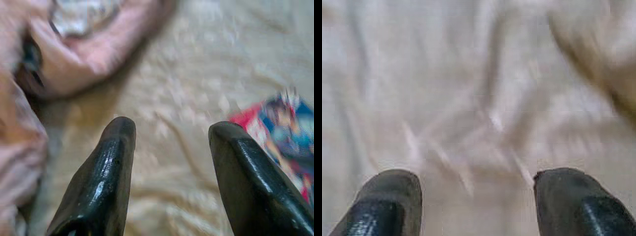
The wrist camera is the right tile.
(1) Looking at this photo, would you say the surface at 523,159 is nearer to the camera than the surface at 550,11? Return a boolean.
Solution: true
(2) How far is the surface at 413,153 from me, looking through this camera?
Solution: Depth: 35 cm.
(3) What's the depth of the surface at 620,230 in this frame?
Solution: Depth: 6 cm.
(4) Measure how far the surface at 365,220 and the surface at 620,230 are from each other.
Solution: My estimate is 4 cm.
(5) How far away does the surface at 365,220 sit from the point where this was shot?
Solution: About 7 cm.
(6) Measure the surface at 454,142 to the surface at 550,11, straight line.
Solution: It's about 20 cm.
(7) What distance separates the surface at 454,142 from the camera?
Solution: 36 cm from the camera.
